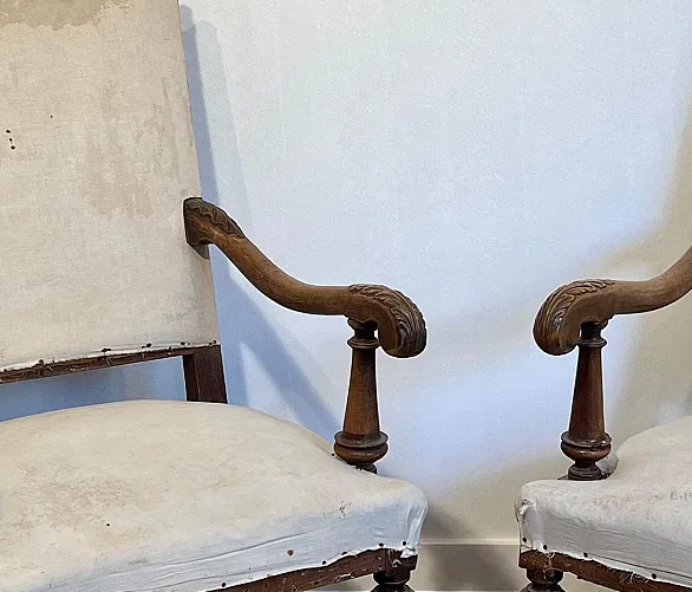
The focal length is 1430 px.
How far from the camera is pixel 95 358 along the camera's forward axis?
2.15 meters

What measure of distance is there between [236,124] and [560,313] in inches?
32.8

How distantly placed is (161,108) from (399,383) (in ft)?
2.24

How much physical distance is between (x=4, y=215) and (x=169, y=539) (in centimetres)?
61

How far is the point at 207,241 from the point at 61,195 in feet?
0.72

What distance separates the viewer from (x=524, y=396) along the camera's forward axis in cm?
254

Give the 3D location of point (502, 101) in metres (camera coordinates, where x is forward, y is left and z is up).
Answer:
(2.42, -0.27, 0.33)

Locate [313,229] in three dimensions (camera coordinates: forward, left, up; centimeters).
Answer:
(250, 6, 11)

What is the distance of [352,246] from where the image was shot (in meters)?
2.50

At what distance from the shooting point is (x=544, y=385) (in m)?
2.54

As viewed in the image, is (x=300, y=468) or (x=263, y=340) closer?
(x=300, y=468)

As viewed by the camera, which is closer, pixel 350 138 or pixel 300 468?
pixel 300 468

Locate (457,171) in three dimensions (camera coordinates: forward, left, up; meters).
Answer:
(2.45, -0.19, 0.21)

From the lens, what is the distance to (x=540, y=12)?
2.38 meters

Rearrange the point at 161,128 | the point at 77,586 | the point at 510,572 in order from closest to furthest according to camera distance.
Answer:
the point at 77,586
the point at 161,128
the point at 510,572

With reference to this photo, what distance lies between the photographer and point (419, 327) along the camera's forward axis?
6.03 ft

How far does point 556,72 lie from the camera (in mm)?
2401

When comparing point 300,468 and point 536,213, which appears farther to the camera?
point 536,213

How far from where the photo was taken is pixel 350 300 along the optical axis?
1.91 metres

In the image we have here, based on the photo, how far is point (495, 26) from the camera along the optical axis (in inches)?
94.3

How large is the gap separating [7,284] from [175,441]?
0.38 metres

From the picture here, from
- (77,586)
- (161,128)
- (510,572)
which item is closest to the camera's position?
(77,586)

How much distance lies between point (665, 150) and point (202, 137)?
790mm
